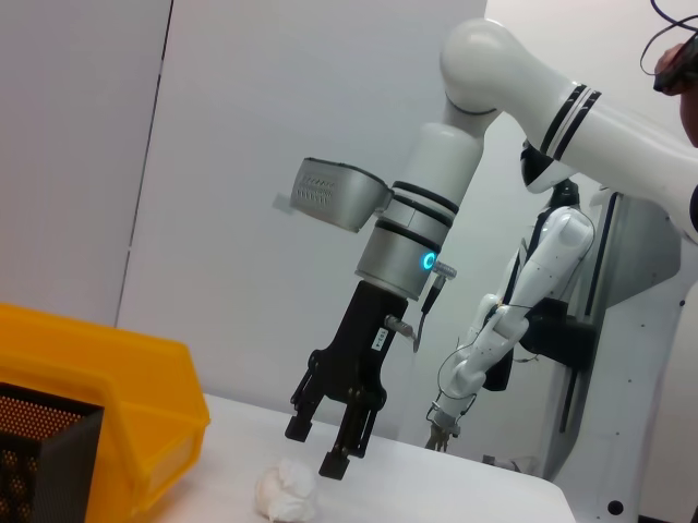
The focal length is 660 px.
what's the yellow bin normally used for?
It's normally used for holding or sorting loose items.
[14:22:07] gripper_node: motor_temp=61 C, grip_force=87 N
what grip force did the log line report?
87 N
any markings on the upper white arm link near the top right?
Yes, it has dark bands running around it.
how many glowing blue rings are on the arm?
Just one
What depth does the camera see the paper ball at 285,490 at? Don't use digits.
Fifty-four centimetres.
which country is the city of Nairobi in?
Kenya
For this image, determine the depth of the spot at pixel 44,379. Don't use digits.
Forty-four centimetres.
Distance of the spot at pixel 248,278 from camera < 37 centimetres? Return a boolean.
False
